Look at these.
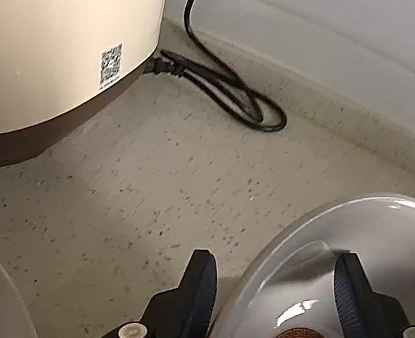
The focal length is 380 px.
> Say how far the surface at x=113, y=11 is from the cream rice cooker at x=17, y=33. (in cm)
7.4
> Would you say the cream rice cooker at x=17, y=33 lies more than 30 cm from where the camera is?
No.
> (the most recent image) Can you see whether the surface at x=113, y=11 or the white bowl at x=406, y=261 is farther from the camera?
surface at x=113, y=11
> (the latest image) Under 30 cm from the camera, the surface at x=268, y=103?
No.
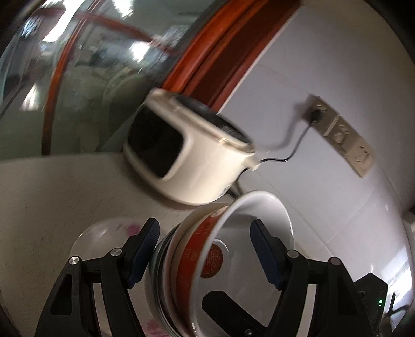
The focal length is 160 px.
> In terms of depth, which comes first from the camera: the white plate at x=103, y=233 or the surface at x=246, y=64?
white plate at x=103, y=233
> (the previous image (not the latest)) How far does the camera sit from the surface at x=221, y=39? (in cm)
41.2
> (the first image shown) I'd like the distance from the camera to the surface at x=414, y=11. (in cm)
30.3
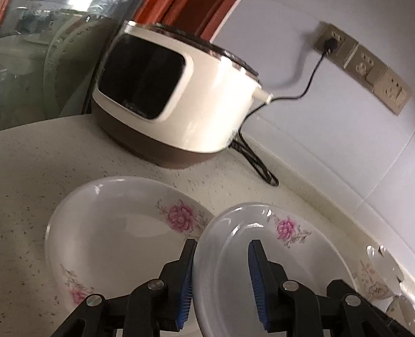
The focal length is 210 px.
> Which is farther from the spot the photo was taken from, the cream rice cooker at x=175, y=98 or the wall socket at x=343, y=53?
wall socket
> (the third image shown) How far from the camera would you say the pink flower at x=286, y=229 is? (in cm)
16.2
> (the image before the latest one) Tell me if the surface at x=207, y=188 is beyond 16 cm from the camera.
Yes.
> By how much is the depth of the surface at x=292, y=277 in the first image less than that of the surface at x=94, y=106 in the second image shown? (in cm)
23.7
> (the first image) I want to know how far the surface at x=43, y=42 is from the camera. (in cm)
20.5
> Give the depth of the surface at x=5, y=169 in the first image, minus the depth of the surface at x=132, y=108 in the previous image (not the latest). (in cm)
-19.5
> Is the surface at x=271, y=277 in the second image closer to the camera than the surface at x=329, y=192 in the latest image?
Yes.
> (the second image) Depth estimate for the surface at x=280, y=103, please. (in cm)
39.9
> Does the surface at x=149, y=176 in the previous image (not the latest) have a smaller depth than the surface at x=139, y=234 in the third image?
No.
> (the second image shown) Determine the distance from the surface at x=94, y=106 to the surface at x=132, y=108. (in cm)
13.4
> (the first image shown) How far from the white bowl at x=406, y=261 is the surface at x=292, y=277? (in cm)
4.1
